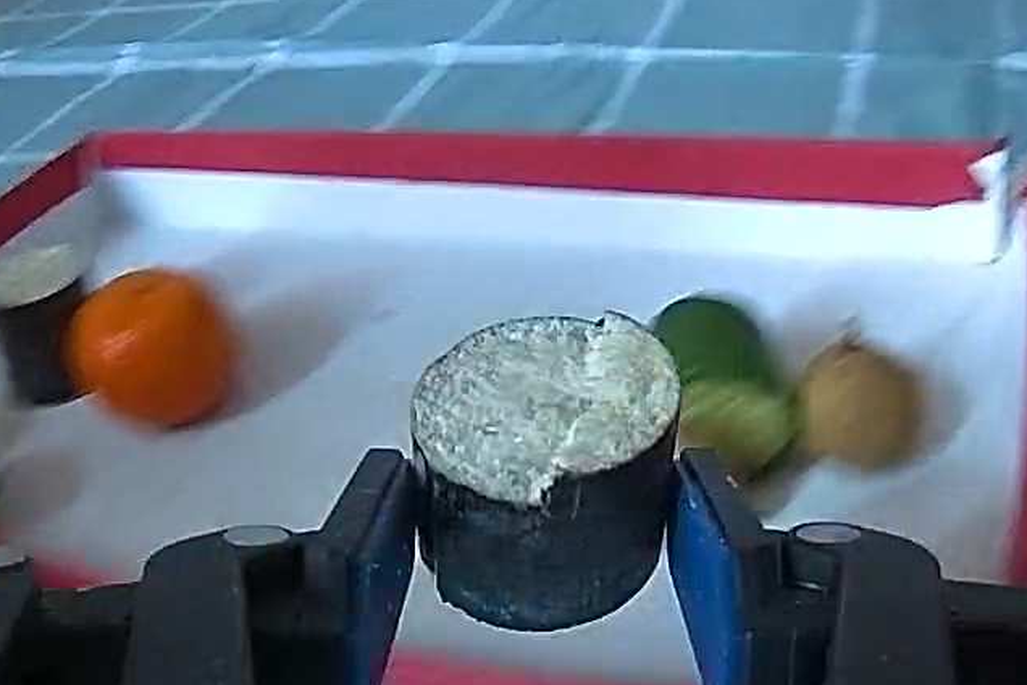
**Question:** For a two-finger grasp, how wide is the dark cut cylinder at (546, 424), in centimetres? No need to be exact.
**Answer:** That'd be about 3 cm.

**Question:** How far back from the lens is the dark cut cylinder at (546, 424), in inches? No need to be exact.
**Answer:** 5 in.

